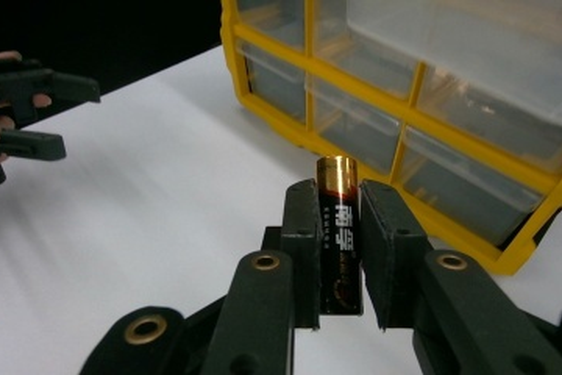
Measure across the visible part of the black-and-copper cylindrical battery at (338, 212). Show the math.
Real span ≈ 4.1 cm
Endpoints: (337, 156), (341, 312)
Span in the image = √((341 - 337)² + (312 - 156)²) = 156 px
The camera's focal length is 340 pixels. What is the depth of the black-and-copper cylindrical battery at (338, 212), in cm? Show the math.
Depth = focal length × real span / span in the image = 340 × 4.1 / 156 = 8.9 cm
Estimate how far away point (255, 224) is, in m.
0.353
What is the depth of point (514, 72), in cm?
20.5
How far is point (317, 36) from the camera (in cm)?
32.3
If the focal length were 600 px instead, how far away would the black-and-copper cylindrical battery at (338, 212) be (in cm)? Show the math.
Depth = focal length × real span / span in the image = 600 × 4.1 / 156 = 15.8 cm
